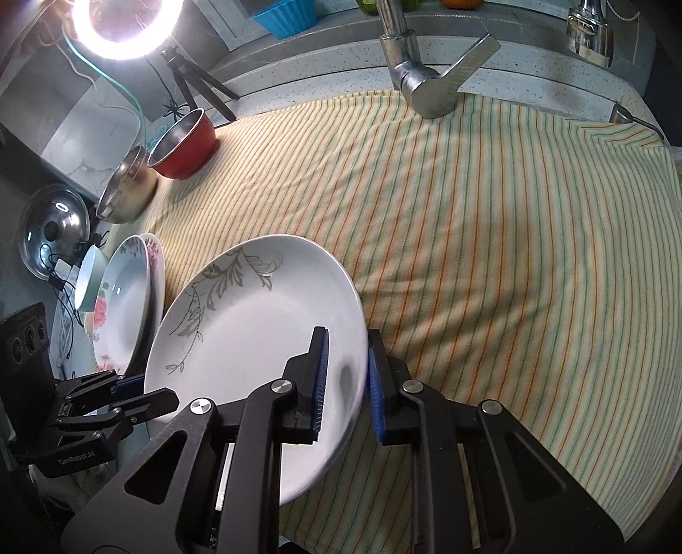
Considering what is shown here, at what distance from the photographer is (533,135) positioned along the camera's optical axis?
0.156 meters

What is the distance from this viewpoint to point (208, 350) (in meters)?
0.178

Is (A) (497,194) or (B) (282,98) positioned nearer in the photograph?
(A) (497,194)

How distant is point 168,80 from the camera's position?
1.335ft

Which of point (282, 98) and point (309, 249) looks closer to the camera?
point (309, 249)

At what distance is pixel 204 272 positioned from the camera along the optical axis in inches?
7.45

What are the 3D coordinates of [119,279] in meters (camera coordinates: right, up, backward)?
(-0.296, -0.014, -0.257)

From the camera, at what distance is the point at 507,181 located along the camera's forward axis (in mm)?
156

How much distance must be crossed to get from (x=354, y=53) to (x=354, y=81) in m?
0.055

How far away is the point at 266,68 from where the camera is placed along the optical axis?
36.1 centimetres

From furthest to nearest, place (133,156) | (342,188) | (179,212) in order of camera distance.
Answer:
1. (133,156)
2. (179,212)
3. (342,188)

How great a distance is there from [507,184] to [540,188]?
1.08 inches

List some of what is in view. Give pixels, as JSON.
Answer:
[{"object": "small light-blue bowl", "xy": [92, 277]}, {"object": "steel lid", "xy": [56, 230]}]

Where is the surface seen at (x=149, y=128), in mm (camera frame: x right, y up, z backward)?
(-607, 444, -570)

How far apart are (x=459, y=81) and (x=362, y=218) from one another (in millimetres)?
146

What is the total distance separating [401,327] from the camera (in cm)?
15.1

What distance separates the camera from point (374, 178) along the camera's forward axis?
0.194 meters

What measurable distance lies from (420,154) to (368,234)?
0.081m
